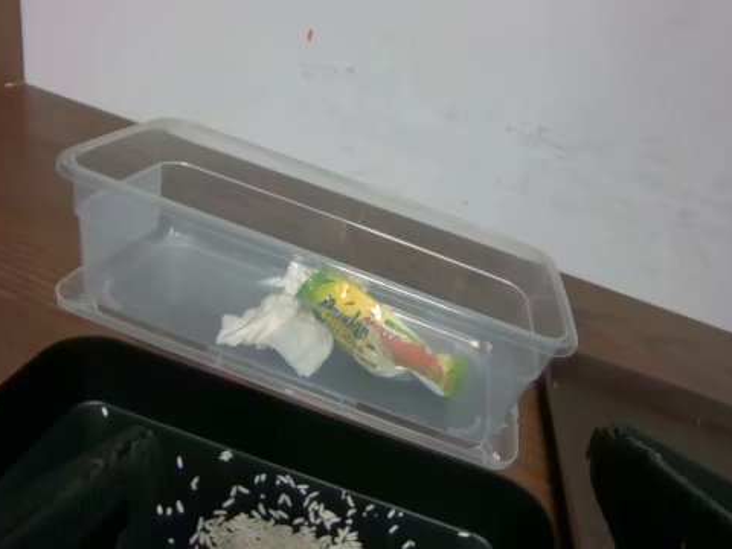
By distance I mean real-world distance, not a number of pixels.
[INFO] d(point (346, 31), point (80, 505)): 22in
[INFO] nearest pick (point (414, 354), point (592, 102)): point (414, 354)
[INFO] estimated depth of point (206, 197): 16in
[INFO] viewer distance to point (276, 351): 13in
[INFO] farther one between point (80, 505) and point (346, 31): point (346, 31)
[INFO] point (276, 351) to point (206, 197) dist: 7in
[INFO] point (333, 485) camera range: 11in
